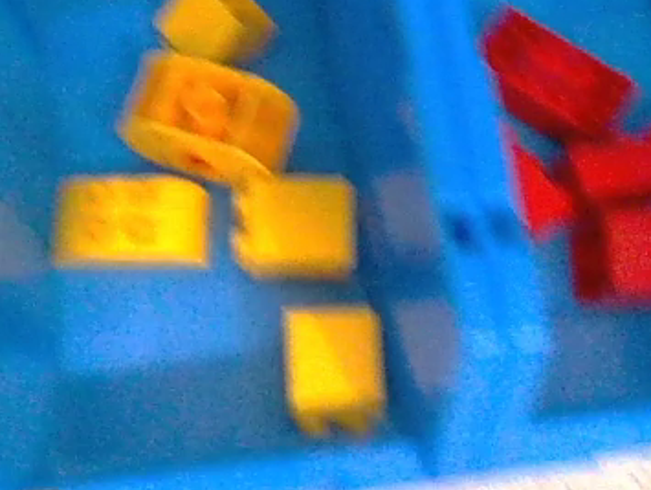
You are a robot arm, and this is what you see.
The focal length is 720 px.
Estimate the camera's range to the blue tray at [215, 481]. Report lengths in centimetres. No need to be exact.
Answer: Roughly 22 centimetres.
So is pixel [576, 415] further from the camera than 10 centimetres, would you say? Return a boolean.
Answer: True
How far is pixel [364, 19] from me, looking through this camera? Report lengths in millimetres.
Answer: Roughly 245 millimetres.
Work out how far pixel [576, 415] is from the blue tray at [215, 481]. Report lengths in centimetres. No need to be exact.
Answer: Roughly 12 centimetres.
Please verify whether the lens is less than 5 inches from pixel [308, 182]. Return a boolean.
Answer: False
